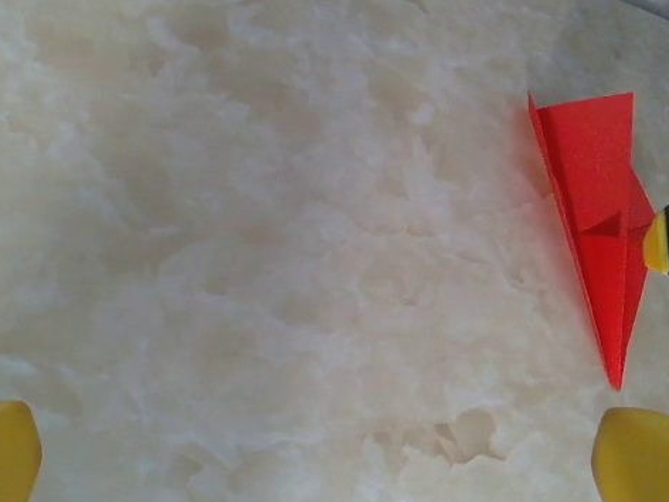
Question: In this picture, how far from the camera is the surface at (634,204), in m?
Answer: 0.409 metres

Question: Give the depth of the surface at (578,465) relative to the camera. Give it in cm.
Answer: 32.7 centimetres

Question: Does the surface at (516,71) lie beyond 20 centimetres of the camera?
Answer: yes

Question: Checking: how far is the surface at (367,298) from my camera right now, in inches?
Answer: 12.1 inches

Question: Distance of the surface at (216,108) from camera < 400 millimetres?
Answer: yes

